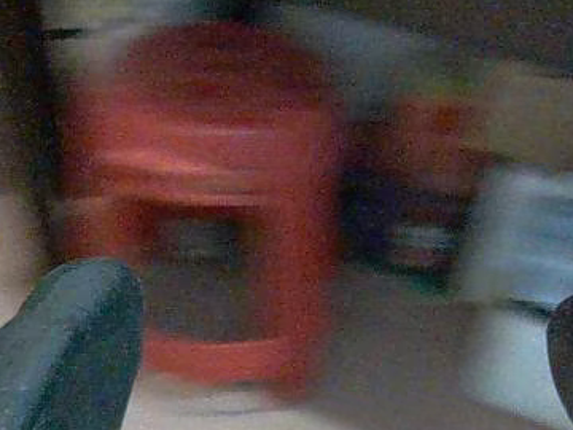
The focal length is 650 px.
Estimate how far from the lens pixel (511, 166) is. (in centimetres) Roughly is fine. 101
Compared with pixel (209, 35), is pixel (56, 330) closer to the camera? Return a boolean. true
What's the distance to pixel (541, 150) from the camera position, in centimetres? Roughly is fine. 98
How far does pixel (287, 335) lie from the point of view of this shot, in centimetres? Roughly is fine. 87
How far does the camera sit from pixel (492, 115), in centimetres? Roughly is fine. 98
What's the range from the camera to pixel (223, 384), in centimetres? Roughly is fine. 98
